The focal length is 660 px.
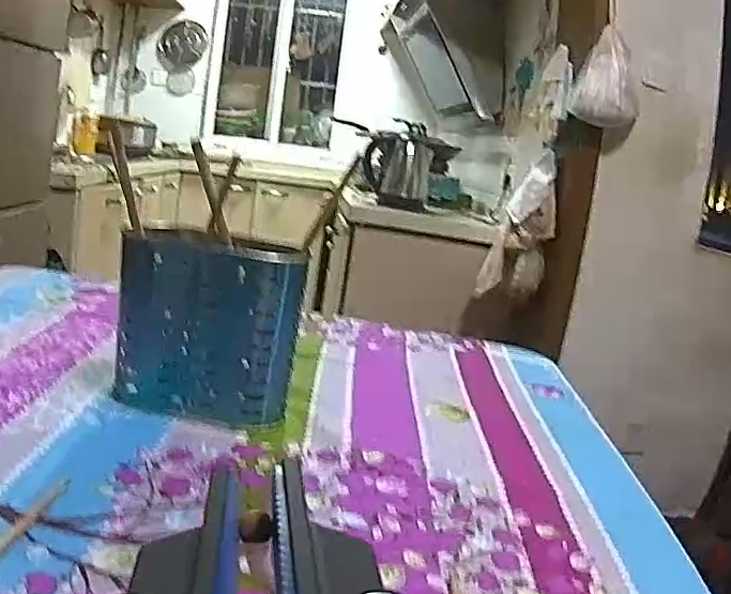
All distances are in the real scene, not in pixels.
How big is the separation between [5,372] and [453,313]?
154.7cm

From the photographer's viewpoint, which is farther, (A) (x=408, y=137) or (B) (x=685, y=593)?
(A) (x=408, y=137)

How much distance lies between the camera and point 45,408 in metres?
0.468

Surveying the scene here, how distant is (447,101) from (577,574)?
262.2cm

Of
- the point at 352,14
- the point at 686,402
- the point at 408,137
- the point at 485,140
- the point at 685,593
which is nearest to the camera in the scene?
the point at 685,593

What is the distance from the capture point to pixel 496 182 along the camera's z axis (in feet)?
7.902

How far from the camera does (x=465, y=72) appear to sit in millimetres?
2409

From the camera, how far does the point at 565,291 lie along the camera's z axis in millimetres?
1676

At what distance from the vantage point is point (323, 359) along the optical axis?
0.703 meters

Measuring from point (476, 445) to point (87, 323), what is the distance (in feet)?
1.430

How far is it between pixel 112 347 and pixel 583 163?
134.8 cm

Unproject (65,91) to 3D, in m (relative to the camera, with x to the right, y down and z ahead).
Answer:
(-1.361, -0.981, 2.728)

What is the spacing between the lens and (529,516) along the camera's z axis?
449 millimetres

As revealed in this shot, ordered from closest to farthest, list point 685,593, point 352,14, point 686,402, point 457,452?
point 685,593 → point 457,452 → point 686,402 → point 352,14

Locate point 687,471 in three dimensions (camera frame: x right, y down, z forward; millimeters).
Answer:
(1029, 522, 1836)

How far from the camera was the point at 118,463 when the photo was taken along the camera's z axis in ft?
1.365

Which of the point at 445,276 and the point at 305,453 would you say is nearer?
the point at 305,453

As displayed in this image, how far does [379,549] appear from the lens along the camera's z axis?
382 mm

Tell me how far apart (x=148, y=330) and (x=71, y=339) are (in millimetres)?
186

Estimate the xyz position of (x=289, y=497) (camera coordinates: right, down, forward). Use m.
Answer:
(-0.013, 0.034, 0.109)

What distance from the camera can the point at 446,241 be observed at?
1888 millimetres

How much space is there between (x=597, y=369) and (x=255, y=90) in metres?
2.733

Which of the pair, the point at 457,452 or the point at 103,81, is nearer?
the point at 457,452
